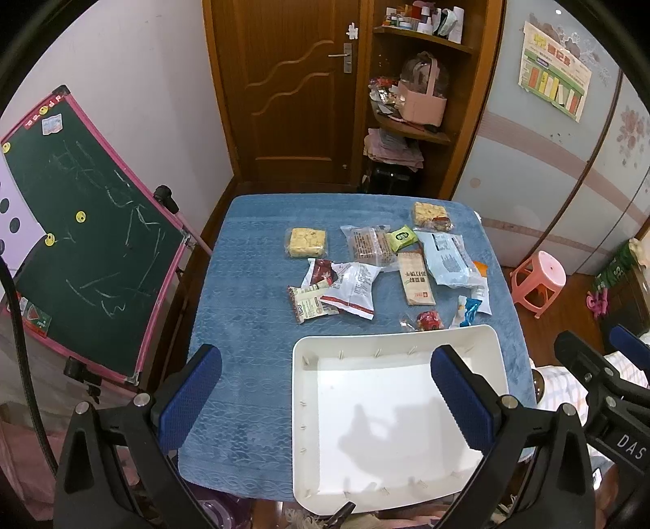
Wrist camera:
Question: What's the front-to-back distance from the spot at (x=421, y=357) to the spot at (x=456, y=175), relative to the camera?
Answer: 474 mm

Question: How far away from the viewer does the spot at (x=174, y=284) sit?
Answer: 1086 mm

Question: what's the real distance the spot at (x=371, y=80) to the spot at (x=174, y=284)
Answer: 1456 mm

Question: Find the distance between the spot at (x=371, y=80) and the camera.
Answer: 998 mm

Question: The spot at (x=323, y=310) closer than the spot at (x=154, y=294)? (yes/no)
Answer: Yes

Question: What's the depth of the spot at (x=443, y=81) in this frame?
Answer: 671 mm

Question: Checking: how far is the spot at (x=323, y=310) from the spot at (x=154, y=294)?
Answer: 497 mm

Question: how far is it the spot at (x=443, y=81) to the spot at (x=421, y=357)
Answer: 989 mm

